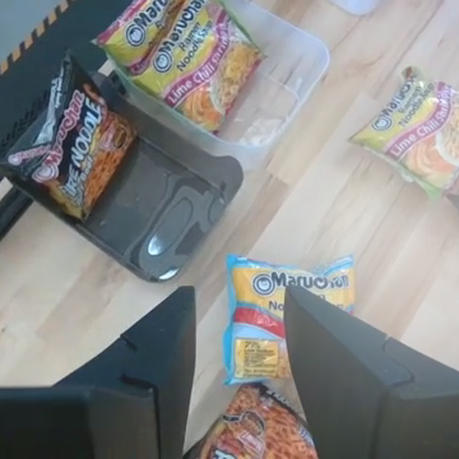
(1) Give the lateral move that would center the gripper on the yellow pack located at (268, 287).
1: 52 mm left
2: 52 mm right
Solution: 2: 52 mm right
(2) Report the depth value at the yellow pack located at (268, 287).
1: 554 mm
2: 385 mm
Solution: 2: 385 mm
